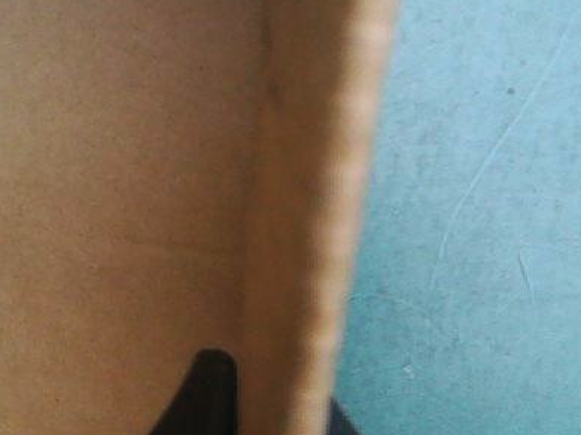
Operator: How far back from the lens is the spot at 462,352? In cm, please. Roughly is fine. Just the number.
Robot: 24
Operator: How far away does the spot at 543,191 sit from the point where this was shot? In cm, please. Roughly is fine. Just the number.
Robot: 23
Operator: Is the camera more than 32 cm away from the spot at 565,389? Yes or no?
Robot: No.
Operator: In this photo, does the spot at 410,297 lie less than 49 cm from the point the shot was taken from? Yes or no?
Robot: Yes.
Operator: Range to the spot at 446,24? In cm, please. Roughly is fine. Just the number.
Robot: 23
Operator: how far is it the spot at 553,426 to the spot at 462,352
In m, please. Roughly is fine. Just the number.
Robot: 0.04
